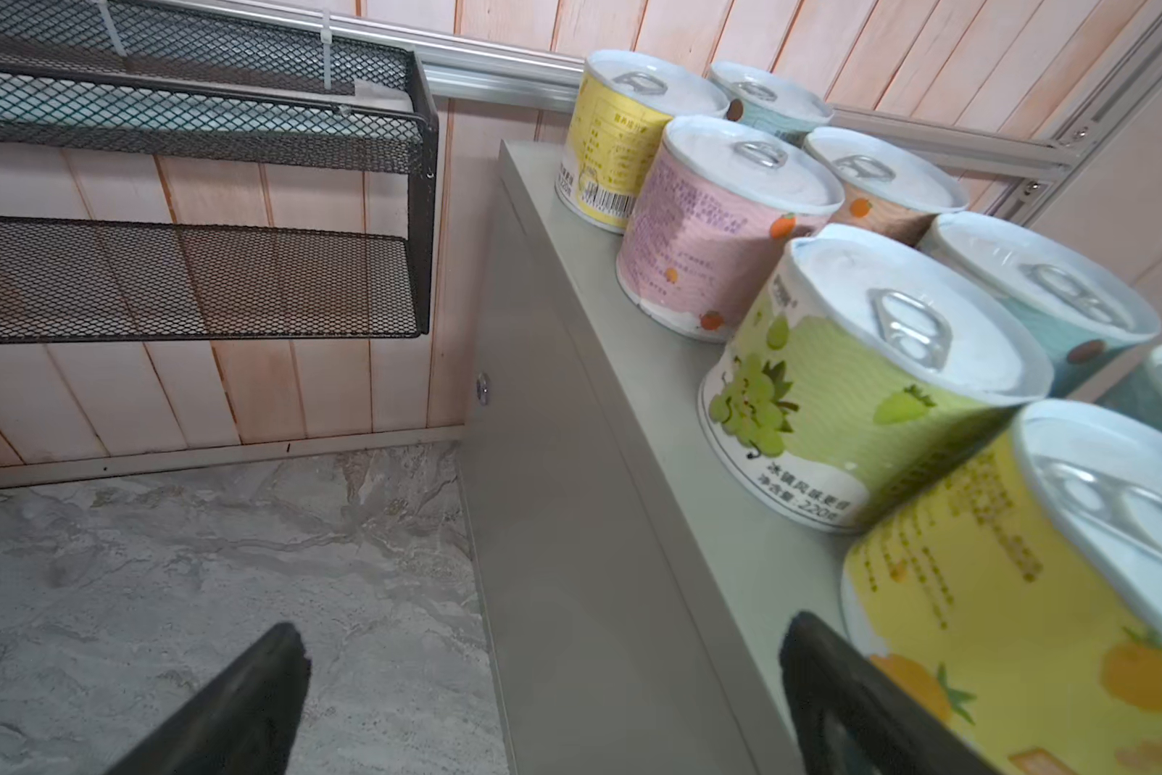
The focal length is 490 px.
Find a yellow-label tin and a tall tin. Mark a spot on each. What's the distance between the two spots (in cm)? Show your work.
Yellow-label tin: at (1047, 595), depth: about 9.3 cm
Tall tin: at (878, 365), depth: about 12.2 cm
Gap across the image: about 4.3 cm
Depth gap = 12.2 - 9.3 = 2.9 cm
Distance = sqrt(gap across the image^2 + depth gap^2) = sqrt(4.3^2 + 2.9^2) = 5.2 cm
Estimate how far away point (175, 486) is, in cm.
47.7
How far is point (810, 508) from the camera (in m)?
0.153
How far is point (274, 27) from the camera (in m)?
0.283
